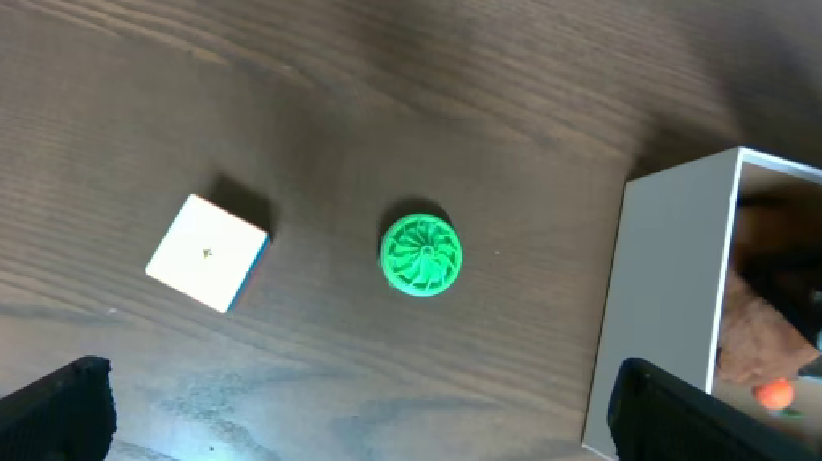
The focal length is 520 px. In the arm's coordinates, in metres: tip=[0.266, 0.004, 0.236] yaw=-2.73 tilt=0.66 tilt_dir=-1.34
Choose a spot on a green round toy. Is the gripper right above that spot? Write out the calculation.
Green round toy: at (420, 248)
Spot straight below the gripper: (299, 325)
Offset right in the image ≈ 0.073 m
Offset up in the image ≈ 0.049 m
Image right, in the arm's axes = (cos(yaw), sin(yaw)) = (cos(-2.73), sin(-2.73)) = (-0.916, -0.400)
Image up, in the arm's axes = (-sin(yaw), cos(yaw)) = (0.400, -0.916)
Move = offset right * image right + offset up * image up = 0.073 * (-0.916, -0.400) + 0.049 * (0.400, -0.916) = (-0.047, -0.074) m
New position = tip + move = (0.266, 0.004) + (-0.047, -0.074) = (0.219, -0.070) m
Distance to move = sqrt((-0.047)^2 + (-0.074)^2) = 0.088 m
Lined up (within 0.02 m)? 0.088 >= 0.02, so no
